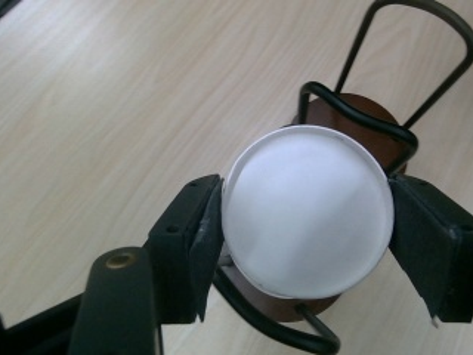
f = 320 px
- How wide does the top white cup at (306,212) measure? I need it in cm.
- Close to 4.9 centimeters.
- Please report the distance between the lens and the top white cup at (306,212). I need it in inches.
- It's 3.6 inches away.
